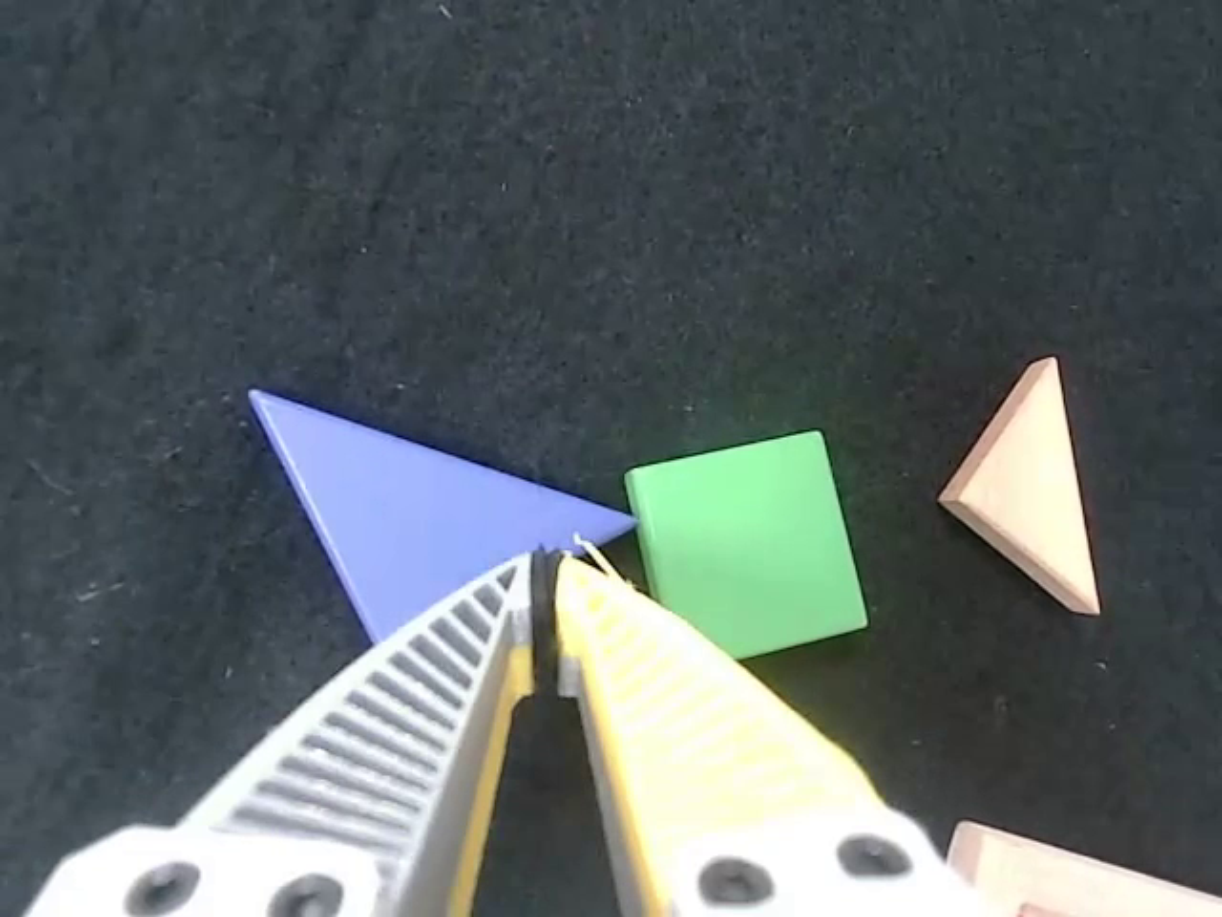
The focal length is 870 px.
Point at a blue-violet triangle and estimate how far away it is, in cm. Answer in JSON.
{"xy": [394, 501], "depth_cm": 14.0}
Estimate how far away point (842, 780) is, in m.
0.09
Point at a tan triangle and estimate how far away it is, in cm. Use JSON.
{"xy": [1032, 493], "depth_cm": 15.9}
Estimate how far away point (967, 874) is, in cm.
15.2
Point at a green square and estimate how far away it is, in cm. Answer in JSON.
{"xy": [745, 541], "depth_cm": 14.7}
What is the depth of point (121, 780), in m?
0.13
